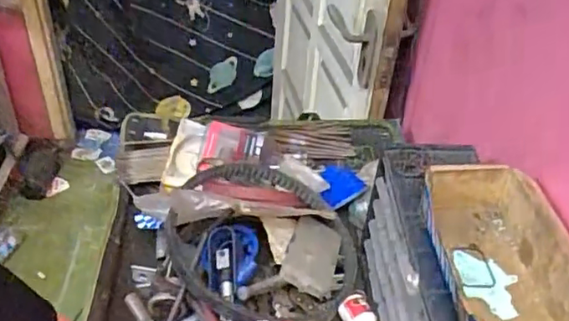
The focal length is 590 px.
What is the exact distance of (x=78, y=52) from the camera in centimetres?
215.2

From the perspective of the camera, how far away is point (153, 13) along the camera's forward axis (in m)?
2.278

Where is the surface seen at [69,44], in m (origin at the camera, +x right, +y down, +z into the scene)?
(-0.774, -0.418, 2.121)

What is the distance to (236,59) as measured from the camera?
2.217m

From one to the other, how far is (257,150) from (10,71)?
1368 millimetres

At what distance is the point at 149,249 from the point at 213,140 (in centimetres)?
26.6

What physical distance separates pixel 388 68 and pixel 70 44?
1.421 metres

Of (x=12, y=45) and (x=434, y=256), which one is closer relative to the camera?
(x=434, y=256)

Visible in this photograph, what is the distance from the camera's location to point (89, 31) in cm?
214.7

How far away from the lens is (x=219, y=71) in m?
2.248

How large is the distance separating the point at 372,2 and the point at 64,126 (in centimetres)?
137.4

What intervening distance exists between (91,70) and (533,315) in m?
1.962

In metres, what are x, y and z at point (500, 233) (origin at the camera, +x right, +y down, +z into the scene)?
(0.236, 0.080, 0.640)

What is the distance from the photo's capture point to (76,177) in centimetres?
208.5

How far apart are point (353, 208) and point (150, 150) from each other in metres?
0.360

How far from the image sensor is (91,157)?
6.988 ft

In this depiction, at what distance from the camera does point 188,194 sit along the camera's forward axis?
2.429 feet

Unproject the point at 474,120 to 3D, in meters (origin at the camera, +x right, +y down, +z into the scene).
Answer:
(0.315, -0.066, 0.980)

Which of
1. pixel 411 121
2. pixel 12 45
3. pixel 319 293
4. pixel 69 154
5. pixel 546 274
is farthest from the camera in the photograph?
pixel 69 154

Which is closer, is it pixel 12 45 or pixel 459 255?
pixel 459 255

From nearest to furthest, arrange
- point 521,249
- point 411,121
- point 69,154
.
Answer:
point 521,249 → point 411,121 → point 69,154

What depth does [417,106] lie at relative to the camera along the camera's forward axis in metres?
1.059
